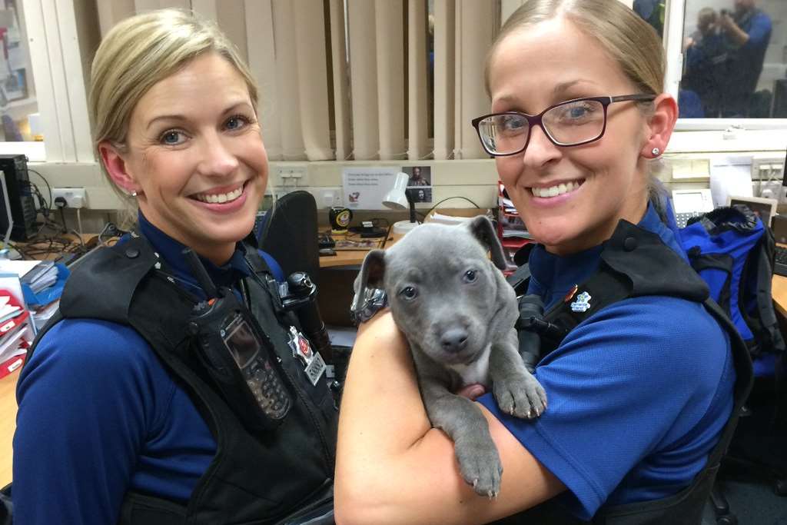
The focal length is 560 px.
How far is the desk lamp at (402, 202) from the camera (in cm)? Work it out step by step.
Edges: (396, 172), (409, 230)
Actual size across the view ≈ 33.6 cm
Size in pixels = √((409 − 396)² + (230 − 172)²) = 59 px
Depth = focal length × actual size / size in pixels = 560 × 33.6 / 59 = 318.9 cm
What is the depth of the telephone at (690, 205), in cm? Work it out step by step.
Edges: (673, 208), (713, 208)
Actual size across the view ≈ 22.3 cm
Size in pixels = 713 − 673 = 40 px
Depth = focal length × actual size / size in pixels = 560 × 22.3 / 40 = 312.2 cm
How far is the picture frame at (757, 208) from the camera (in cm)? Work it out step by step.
Edges: (729, 197), (772, 222)
Actual size across the view ≈ 23.9 cm
Size in pixels = √((772 − 729)² + (222 − 197)²) = 50 px
Depth = focal length × actual size / size in pixels = 560 × 23.9 / 50 = 267.7 cm
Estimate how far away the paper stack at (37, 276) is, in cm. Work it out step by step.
Edges: (21, 277), (57, 277)
Actual size across the view ≈ 13.3 cm
Size in pixels = 57 − 21 = 36 px
Depth = focal length × actual size / size in pixels = 560 × 13.3 / 36 = 206.9 cm
